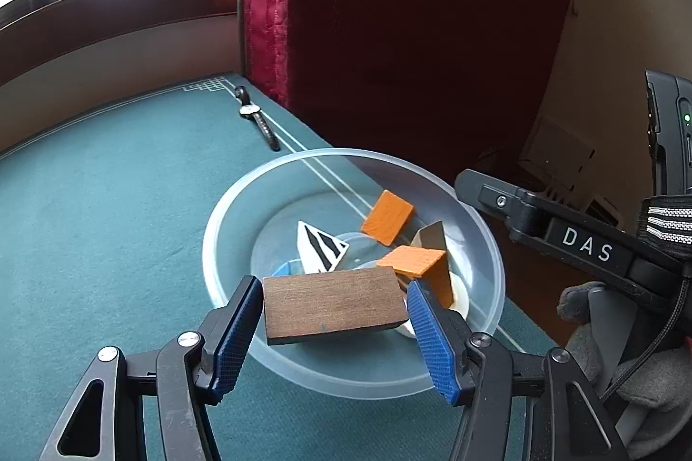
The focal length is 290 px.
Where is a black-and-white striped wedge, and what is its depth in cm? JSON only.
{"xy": [320, 246], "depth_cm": 19.9}
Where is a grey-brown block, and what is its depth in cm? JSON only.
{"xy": [430, 237], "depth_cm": 23.1}
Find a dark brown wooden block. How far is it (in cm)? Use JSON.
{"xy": [332, 308], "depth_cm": 11.2}
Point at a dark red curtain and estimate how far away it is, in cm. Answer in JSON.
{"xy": [403, 2], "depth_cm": 39.7}
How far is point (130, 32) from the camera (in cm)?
38.2
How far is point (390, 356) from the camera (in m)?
0.177
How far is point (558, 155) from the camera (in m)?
1.433
